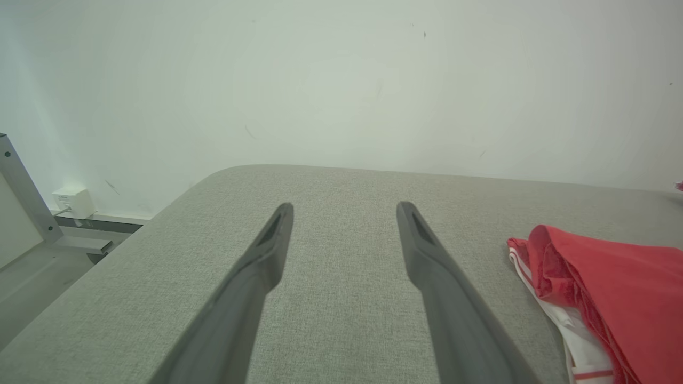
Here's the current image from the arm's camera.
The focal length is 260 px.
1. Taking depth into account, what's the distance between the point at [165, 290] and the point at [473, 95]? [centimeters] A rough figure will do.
About 66 cm
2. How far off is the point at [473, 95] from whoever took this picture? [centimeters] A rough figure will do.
About 58 cm
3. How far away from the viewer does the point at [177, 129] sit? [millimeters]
About 664 mm
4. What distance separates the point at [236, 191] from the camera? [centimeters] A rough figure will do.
About 42 cm
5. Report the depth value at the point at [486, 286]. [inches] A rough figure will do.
About 10 in
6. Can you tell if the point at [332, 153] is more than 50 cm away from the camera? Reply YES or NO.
YES
